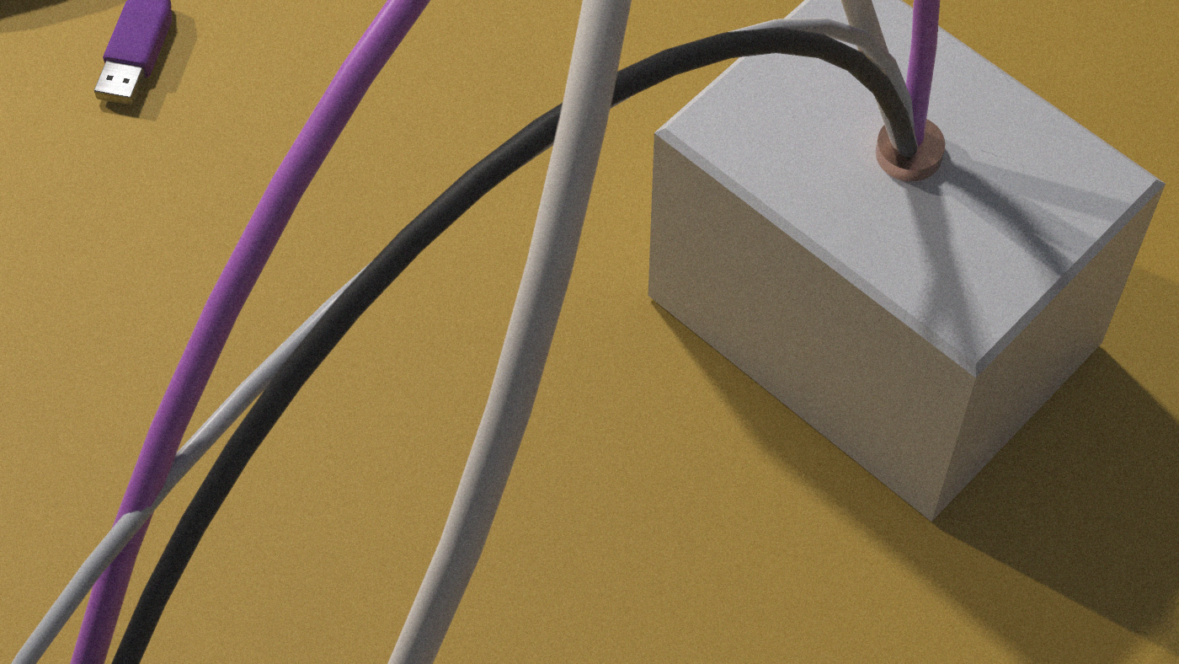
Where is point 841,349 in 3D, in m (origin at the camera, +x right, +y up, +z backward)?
(0.066, -0.004, -0.568)

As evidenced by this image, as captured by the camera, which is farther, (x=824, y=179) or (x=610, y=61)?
(x=824, y=179)

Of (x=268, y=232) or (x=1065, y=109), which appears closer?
(x=268, y=232)

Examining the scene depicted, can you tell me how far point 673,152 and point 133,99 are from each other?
19.4cm

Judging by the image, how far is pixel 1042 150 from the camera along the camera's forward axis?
558 mm

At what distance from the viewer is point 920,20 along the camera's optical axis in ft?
1.729

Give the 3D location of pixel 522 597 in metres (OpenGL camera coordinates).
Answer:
(-0.018, -0.072, -0.589)

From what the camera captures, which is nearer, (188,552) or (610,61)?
(610,61)

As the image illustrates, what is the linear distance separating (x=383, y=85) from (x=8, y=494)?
0.560 ft

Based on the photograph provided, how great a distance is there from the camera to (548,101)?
67.2cm

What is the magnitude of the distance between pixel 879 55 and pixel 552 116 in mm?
172

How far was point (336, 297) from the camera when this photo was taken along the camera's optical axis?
1.359 ft

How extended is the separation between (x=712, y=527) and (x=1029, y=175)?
0.130 meters

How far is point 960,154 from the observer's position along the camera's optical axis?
0.558 m

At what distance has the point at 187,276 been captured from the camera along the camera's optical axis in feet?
2.101

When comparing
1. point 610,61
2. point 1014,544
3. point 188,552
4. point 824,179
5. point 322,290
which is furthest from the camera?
point 322,290

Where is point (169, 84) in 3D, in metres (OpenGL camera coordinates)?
(-0.130, 0.077, -0.676)

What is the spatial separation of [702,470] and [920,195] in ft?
0.349

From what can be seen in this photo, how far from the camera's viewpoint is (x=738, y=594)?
1.933 ft

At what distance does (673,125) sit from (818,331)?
66 millimetres

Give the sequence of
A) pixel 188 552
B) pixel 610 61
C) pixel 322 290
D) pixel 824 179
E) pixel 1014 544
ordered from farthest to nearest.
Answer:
pixel 322 290 → pixel 1014 544 → pixel 824 179 → pixel 188 552 → pixel 610 61

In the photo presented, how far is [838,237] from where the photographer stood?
1.789ft

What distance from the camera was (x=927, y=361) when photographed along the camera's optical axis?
0.539 meters
